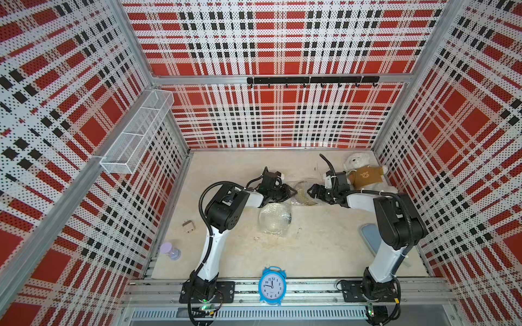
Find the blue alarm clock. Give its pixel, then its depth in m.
(272, 280), 0.752 m
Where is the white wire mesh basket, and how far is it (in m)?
(123, 156), 0.694 m
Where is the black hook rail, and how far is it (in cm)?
(357, 80), 90.3 cm
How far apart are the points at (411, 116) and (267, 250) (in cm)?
92.0
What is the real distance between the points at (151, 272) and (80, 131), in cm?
57.8
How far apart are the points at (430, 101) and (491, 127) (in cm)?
28.2
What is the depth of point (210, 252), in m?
0.614
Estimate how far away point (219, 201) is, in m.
0.611
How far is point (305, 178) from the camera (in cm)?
110.2
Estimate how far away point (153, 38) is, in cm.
79.8
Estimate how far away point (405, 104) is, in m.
0.994
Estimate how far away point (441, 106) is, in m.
0.785
